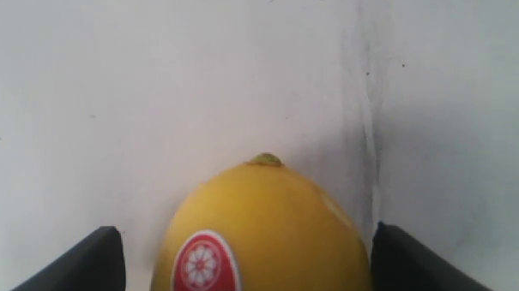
- What is the separation between the fingertips and the lemon?
a. 0.031 m
b. 0.016 m
- a.
